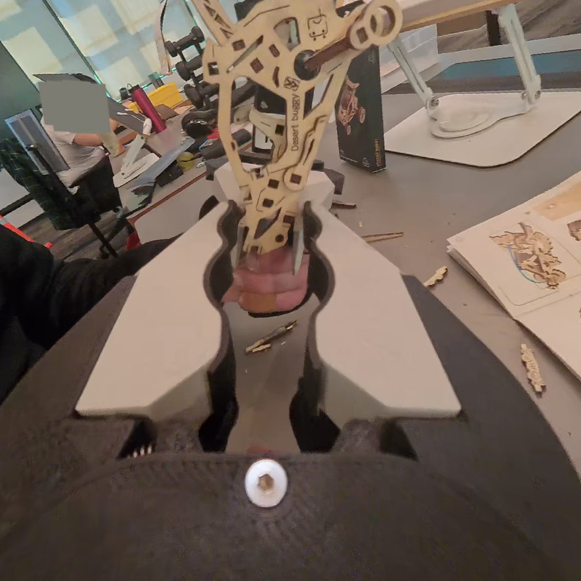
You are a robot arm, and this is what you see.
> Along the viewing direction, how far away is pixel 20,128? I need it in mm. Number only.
1553
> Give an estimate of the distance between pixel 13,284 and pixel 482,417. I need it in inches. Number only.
16.2
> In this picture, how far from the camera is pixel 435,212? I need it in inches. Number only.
14.9
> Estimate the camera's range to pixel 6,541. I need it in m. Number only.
0.047
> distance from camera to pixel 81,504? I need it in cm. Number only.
5.0
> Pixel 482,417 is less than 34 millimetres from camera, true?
No.
